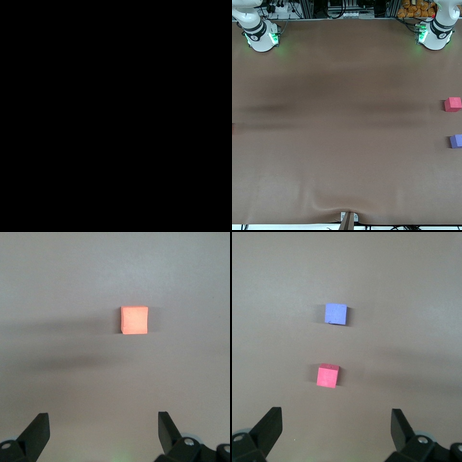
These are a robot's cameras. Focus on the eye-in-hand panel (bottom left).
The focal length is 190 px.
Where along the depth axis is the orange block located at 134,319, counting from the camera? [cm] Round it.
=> Its depth is about 44 centimeters.
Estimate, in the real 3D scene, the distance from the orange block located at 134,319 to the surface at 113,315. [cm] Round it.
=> That's roughly 6 centimeters.
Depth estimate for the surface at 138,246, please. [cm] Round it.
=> That's 43 centimeters.
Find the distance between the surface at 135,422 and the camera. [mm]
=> It's roughly 571 millimeters from the lens.
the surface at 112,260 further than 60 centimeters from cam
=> No
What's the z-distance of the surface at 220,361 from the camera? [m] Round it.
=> Roughly 0.52 meters from the viewpoint.
